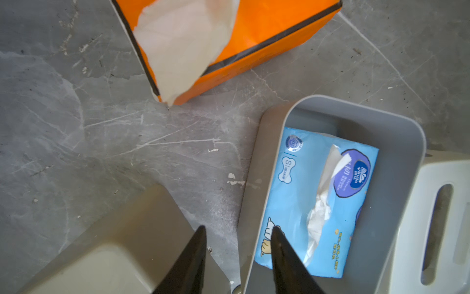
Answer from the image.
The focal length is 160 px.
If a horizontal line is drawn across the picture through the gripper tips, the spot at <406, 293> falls below it.
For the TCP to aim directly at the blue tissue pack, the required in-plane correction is 6.3 cm right and 1.4 cm up.
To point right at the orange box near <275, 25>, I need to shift 2.7 cm right and 10.5 cm up.
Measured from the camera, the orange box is 11.6 cm away.
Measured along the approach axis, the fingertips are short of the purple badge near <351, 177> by 6.4 cm.
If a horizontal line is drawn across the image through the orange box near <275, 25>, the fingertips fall below it.
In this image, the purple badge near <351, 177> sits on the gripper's right.
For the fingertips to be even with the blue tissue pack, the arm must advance 6.9 cm.
